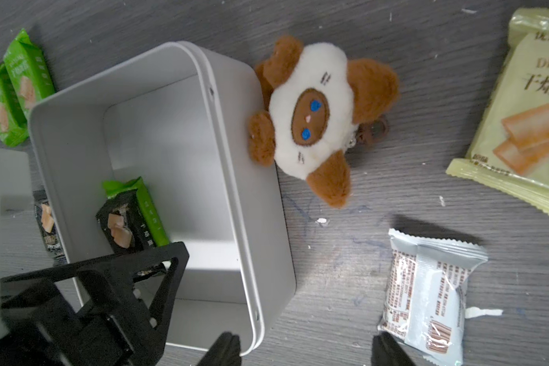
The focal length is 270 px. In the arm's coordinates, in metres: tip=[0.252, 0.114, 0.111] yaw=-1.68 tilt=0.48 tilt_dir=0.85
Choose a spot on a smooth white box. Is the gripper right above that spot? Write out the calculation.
Smooth white box: at (265, 242)
Going straight down, the gripper lands at: (372, 242)
Offset right in the picture ~ -0.063 m
Offset up in the picture ~ 0.005 m
Picture right, in the arm's axes = (cos(yaw), sin(yaw)) = (cos(-1.68), sin(-1.68)) = (-0.109, -0.994)
Picture up, in the arm's axes = (-sin(yaw), cos(yaw)) = (0.994, -0.109)
Move = offset right * picture right + offset up * picture up = -0.063 * (-0.109, -0.994) + 0.005 * (0.994, -0.109) = (0.012, 0.062) m
Goal = tip + move = (0.252, 0.114) + (0.012, 0.062) = (0.264, 0.176) m
Length of the move = sqrt(0.012**2 + 0.062**2) = 0.063 m
Lined up (within 0.02 m)? 0.063 >= 0.02, so no
